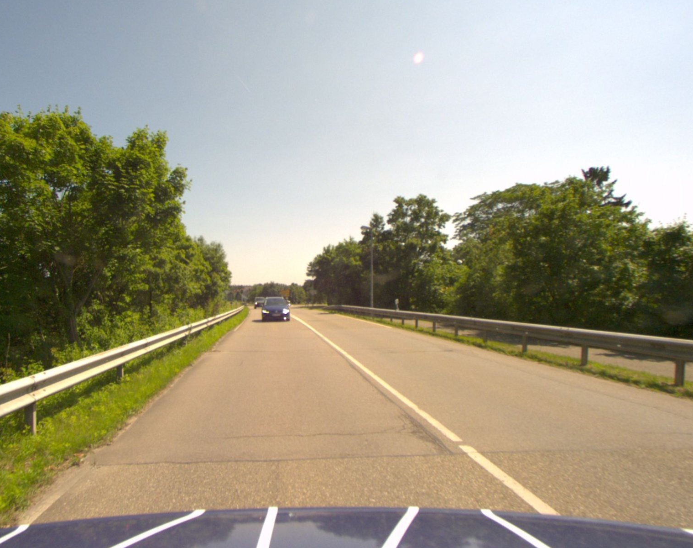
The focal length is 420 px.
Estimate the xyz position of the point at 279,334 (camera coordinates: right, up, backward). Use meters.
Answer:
(-2.92, -2.55, -16.92)

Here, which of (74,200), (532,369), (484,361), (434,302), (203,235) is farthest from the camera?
(203,235)

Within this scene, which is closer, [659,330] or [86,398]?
[86,398]

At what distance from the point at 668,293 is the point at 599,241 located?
3338mm

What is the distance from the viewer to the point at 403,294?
3807cm

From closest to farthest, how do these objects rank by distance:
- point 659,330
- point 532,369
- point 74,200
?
point 532,369 → point 659,330 → point 74,200

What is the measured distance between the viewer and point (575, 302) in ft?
64.7

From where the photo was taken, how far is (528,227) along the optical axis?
2130 cm

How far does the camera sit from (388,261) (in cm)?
3803

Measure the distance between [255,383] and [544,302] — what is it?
16499 mm

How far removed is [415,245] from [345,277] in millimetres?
20289

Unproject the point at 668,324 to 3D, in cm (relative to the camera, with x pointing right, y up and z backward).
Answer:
(943, -159, -1441)

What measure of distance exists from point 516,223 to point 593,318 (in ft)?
17.1

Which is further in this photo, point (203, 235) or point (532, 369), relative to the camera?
point (203, 235)

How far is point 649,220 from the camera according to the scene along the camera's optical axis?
1891cm

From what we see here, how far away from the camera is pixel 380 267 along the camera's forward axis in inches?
1559

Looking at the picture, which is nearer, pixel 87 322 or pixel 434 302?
pixel 87 322

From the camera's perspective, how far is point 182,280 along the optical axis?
2396 centimetres

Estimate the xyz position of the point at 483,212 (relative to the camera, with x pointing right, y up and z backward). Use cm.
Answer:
(2232, 1035, -7755)

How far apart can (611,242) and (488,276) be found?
264 inches

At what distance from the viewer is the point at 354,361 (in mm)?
10160

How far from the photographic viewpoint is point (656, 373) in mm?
10635

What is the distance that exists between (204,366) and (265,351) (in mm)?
2876
